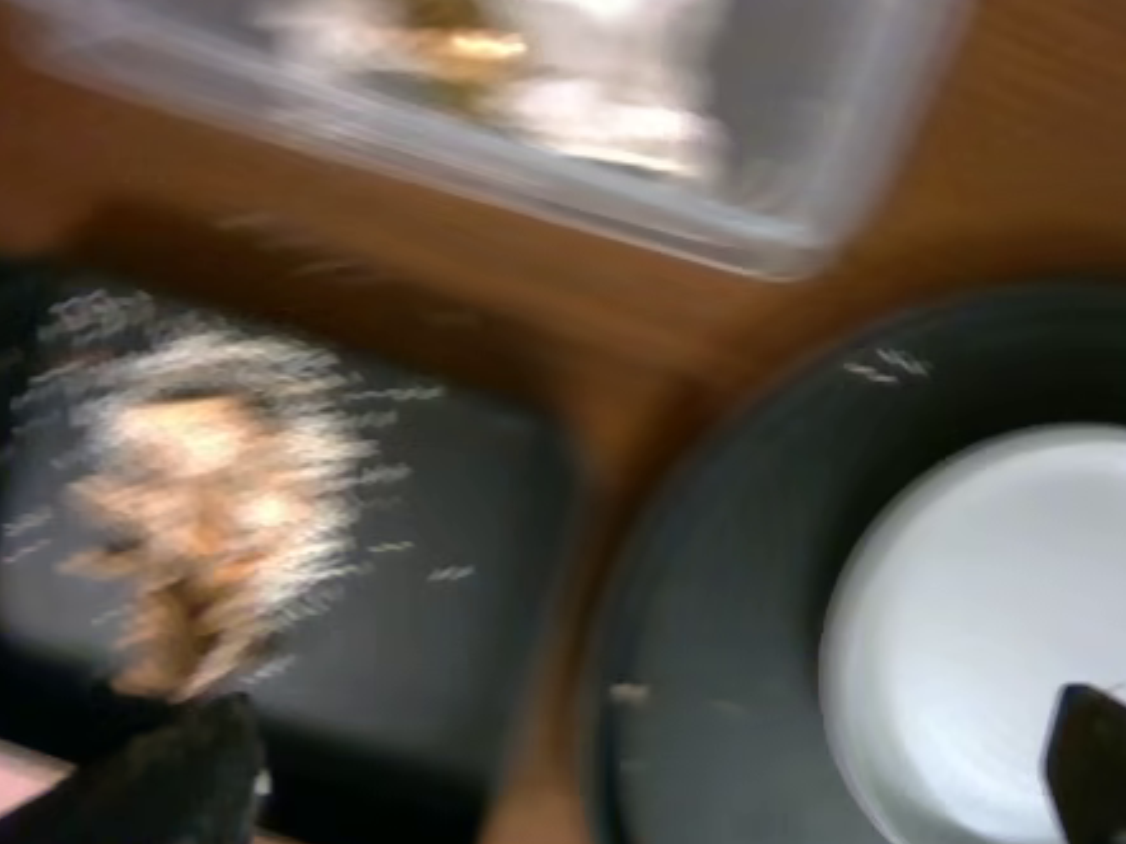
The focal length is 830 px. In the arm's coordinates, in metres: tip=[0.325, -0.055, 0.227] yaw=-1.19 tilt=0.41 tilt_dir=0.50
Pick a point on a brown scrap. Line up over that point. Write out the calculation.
Brown scrap: pixel (486, 36)
Going straight down, the gripper lands at: (690, 497)
Gap right in the image ≈ -0.073 m
Gap up in the image ≈ 0.165 m
Image right, in the arm's axes = (cos(yaw), sin(yaw)) = (cos(-1.19), sin(-1.19)) = (0.372, -0.928)
Image up, in the arm's axes = (-sin(yaw), cos(yaw)) = (0.928, 0.372)
Move = gap right · image right + gap up · image up = -0.073 · (0.372, -0.928) + 0.165 · (0.928, 0.372) = (0.126, 0.129) m
New position = tip + move = (0.325, -0.055) + (0.126, 0.129) = (0.451, 0.074) m
Distance to move = √(0.126² + 0.129²) = 0.180 m
Lined up to begin with (within 0.02 m)? 0.180 ≥ 0.02, so no
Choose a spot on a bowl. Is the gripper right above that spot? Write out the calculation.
Bowl: pixel (1068, 629)
Going straight down, the gripper lands at: (690, 497)
Gap right in the image ≈ 0.148 m
Gap up in the image ≈ -0.050 m
Image right, in the arm's axes = (cos(yaw), sin(yaw)) = (cos(-1.19), sin(-1.19)) = (0.372, -0.928)
Image up, in the arm's axes = (-sin(yaw), cos(yaw)) = (0.928, 0.372)
Move = gap right · image right + gap up · image up = 0.148 · (0.372, -0.928) + (-0.050) · (0.928, 0.372) = (0.009, -0.156) m
New position = tip + move = (0.325, -0.055) + (0.009, -0.156) = (0.334, -0.211) m
Distance to move = √(0.009² + (-0.156)²) = 0.156 m
Lined up (within 0.02 m)? 0.156 ≥ 0.02, so no
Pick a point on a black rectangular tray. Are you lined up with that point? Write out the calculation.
Black rectangular tray: pixel (410, 669)
Going straight down, the gripper lands at: (690, 497)
Gap right in the image ≈ -0.115 m
Gap up in the image ≈ -0.074 m
Image right, in the arm's axes = (cos(yaw), sin(yaw)) = (cos(-1.19), sin(-1.19)) = (0.372, -0.928)
Image up, in the arm's axes = (-sin(yaw), cos(yaw)) = (0.928, 0.372)
Move = gap right · image right + gap up · image up = -0.115 · (0.372, -0.928) + (-0.074) · (0.928, 0.372) = (-0.111, 0.079) m
New position = tip + move = (0.325, -0.055) + (-0.111, 0.079) = (0.214, 0.024) m
Distance to move = √((-0.111)² + 0.079²) = 0.136 m
Lined up (within 0.02 m)? 0.136 ≥ 0.02, so no
